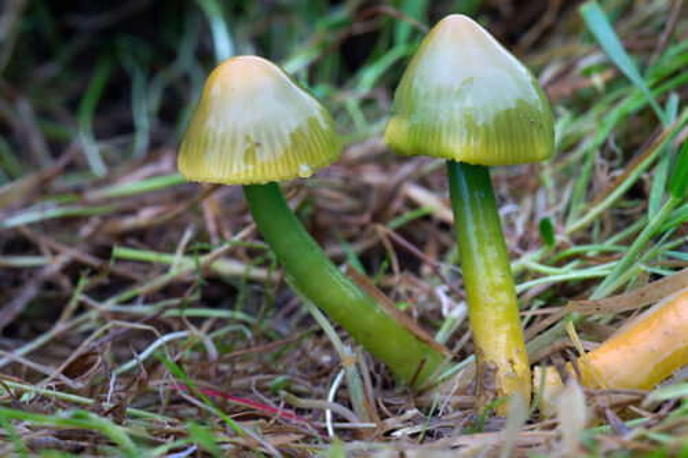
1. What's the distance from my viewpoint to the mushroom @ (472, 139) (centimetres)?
11
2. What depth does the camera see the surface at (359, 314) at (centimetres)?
13
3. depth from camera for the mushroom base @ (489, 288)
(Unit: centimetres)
12
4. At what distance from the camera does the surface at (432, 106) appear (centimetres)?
11
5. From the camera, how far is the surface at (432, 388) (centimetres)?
13
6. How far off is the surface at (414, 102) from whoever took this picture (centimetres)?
11
